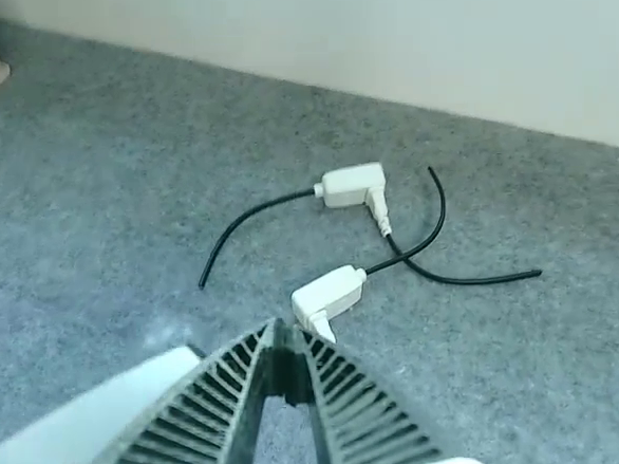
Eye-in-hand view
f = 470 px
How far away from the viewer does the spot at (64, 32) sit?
Estimated at 570 millimetres.
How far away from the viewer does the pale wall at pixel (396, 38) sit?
Estimated at 415 millimetres.
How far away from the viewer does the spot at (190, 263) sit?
Estimated at 378 millimetres.
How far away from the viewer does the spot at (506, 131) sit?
Estimated at 434 millimetres.
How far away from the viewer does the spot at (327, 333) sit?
Estimated at 318 millimetres.
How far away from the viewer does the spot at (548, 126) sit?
Estimated at 423 millimetres.
